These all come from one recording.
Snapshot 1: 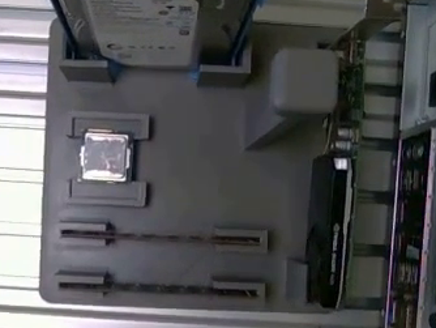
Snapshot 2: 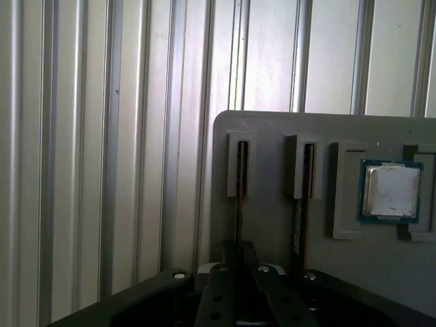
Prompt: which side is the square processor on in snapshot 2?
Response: right

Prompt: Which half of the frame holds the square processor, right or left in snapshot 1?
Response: left

